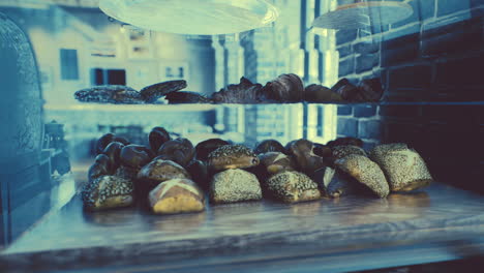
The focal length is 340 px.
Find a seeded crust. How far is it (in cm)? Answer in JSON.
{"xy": [401, 167], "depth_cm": 56.9}
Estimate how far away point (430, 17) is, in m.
0.674
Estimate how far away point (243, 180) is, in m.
0.536
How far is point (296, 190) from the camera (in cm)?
52.8
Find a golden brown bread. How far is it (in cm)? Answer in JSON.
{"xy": [292, 187], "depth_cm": 52.9}
